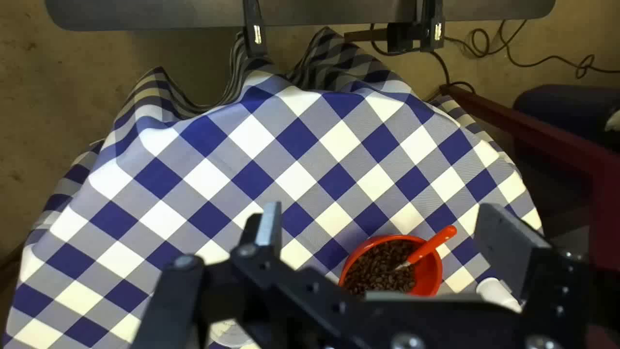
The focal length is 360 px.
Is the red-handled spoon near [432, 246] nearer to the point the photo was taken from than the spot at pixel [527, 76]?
Yep
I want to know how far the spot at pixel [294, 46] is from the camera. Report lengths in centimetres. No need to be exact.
116 centimetres
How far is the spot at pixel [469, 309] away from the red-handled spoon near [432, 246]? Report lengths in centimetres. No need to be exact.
43 centimetres
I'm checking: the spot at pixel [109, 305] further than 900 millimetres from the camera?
Nope
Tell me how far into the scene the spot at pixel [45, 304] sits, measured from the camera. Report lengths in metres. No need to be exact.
0.49 metres
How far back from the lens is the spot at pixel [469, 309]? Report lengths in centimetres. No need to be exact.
9 centimetres
